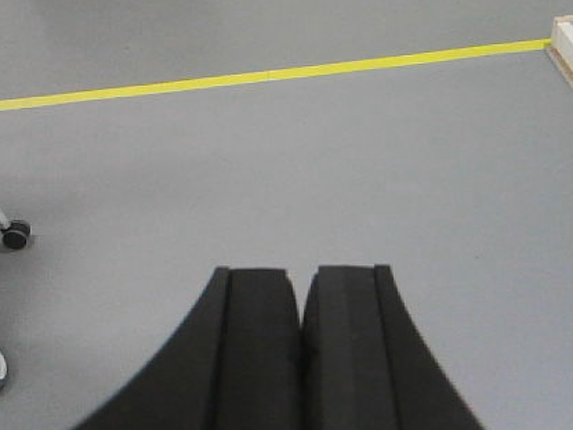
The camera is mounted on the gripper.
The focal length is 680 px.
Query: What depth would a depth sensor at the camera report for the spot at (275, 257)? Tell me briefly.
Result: Somewhere near 139 cm.
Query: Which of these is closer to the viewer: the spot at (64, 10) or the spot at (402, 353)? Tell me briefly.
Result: The closer one is the spot at (402, 353).
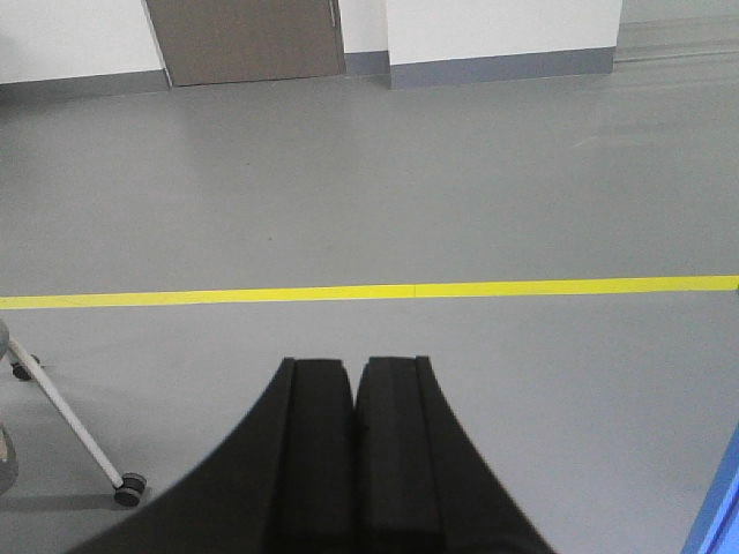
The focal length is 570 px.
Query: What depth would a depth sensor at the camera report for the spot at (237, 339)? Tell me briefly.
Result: Somewhere near 144 cm.
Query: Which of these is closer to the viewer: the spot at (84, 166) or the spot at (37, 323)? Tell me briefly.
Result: The closer one is the spot at (37, 323).
